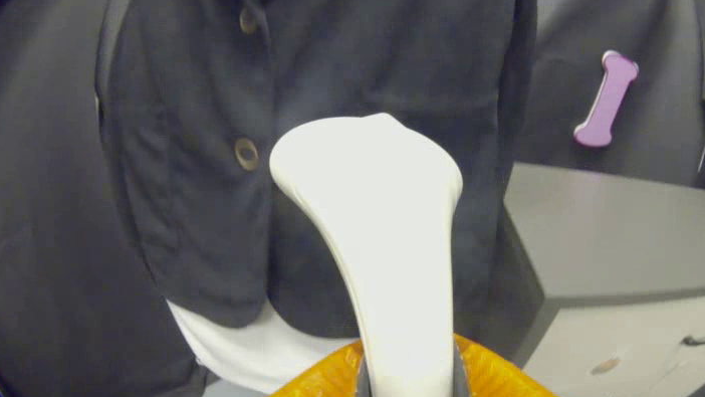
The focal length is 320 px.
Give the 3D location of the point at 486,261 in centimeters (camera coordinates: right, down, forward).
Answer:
(12.0, 6.6, 27.1)

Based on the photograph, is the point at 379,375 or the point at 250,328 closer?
the point at 379,375

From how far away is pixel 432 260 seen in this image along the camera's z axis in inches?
4.88

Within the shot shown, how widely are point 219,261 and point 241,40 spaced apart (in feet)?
0.708

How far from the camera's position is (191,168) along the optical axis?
256 mm

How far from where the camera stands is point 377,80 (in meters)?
0.218

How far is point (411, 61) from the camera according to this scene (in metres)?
0.214

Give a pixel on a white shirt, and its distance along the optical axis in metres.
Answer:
(247,349), 0.324 metres

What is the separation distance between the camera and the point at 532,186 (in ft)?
1.115

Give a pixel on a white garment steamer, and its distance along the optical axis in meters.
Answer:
(378, 248), 0.127 meters

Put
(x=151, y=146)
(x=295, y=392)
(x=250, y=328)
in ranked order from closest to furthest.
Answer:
(x=295, y=392), (x=151, y=146), (x=250, y=328)

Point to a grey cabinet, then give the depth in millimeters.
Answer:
(649, 248), 202 millimeters

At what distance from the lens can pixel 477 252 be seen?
267 mm

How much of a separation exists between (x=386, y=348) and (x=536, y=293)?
5.81 inches

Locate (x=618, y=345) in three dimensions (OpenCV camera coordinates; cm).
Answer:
(22.8, 15.1, 18.3)

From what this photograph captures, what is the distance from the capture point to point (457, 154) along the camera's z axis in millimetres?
238

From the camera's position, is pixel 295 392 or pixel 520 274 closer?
pixel 295 392

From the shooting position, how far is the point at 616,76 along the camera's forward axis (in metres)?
0.543

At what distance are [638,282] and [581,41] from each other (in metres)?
0.694

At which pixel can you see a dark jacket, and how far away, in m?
[367, 66], 0.216 m

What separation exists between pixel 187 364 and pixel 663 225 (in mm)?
1545
